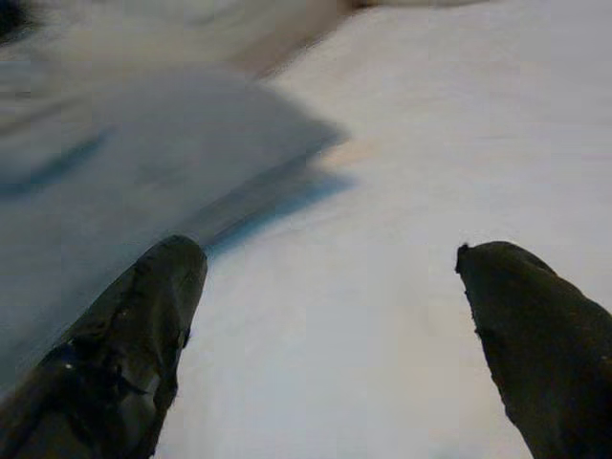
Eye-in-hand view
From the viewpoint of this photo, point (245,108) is 0.370 meters away.
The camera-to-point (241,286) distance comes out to 0.350 meters.
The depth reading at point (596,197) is 0.368 meters.
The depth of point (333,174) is 0.459 meters.
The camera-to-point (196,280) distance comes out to 0.097 meters.
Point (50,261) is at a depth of 0.272 meters.
